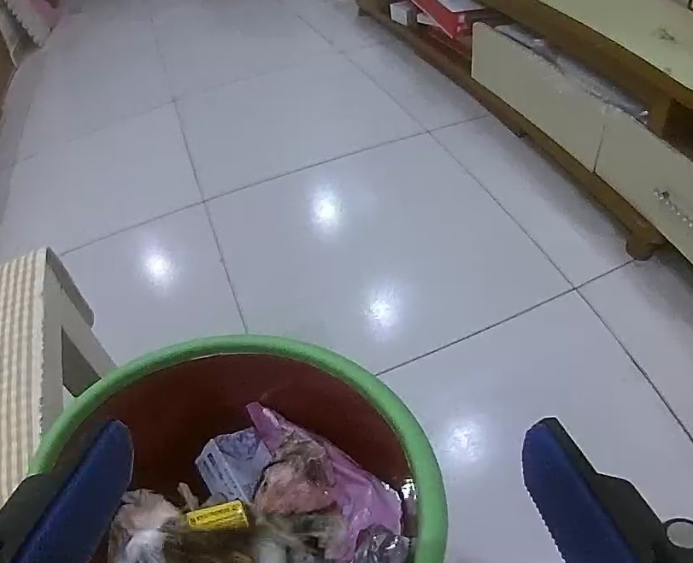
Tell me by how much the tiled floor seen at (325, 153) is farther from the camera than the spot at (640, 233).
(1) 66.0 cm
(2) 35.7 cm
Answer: (2)
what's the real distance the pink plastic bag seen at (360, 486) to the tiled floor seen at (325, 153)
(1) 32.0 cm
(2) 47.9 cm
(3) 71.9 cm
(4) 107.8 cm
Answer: (4)
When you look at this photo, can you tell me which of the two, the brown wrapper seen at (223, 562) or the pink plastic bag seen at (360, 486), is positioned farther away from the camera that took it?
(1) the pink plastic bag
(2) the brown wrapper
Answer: (1)
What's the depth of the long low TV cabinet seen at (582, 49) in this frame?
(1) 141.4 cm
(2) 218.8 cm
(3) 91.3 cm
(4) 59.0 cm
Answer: (3)
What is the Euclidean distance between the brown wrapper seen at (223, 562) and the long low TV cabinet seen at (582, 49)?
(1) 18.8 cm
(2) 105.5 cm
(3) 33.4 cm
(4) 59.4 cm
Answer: (2)
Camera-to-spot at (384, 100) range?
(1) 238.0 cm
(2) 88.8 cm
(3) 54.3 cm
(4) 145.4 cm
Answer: (4)
